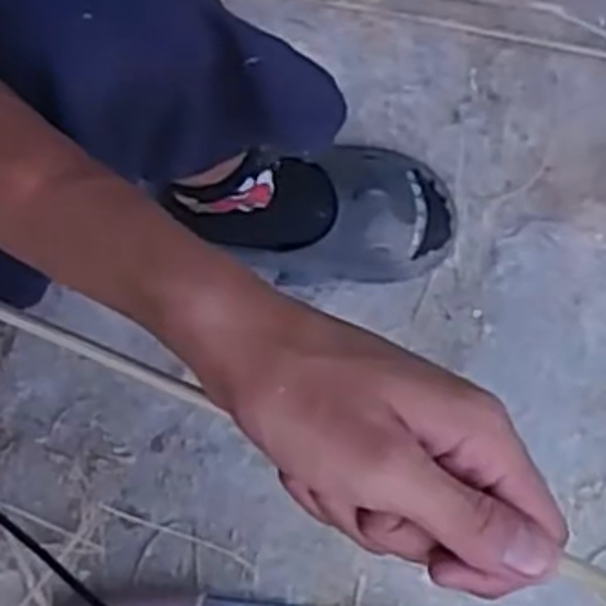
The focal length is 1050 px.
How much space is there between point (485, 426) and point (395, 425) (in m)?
0.034

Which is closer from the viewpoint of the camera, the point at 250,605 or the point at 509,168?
the point at 250,605

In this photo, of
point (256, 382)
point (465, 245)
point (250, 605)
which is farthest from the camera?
point (465, 245)

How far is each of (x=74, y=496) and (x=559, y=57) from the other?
65.4 centimetres

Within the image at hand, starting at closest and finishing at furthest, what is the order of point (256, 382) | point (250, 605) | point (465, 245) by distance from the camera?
point (256, 382) < point (250, 605) < point (465, 245)

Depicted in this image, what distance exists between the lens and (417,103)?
1065 millimetres

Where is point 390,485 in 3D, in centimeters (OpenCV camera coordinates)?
(2.7, 5.7, 33.2)

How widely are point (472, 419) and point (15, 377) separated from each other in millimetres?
704

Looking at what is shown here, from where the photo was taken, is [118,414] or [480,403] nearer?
[480,403]

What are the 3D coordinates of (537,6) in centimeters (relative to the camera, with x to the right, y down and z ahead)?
(24.0, -30.6, 109.9)

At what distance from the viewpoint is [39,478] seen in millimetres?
962

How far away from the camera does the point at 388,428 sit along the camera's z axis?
13.22 inches

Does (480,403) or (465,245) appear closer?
(480,403)

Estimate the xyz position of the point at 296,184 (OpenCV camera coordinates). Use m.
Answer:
(-0.006, -0.111, 0.977)

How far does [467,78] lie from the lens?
1.075m

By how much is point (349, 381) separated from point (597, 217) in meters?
0.774

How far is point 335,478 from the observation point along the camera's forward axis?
33.7 centimetres

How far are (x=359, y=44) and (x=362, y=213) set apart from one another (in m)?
0.220

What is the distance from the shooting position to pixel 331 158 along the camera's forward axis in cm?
99.9

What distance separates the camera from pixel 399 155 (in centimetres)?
103.9

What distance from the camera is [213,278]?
36.0 centimetres

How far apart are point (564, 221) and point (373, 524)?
29.42 inches

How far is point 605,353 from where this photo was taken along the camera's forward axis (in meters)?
1.025
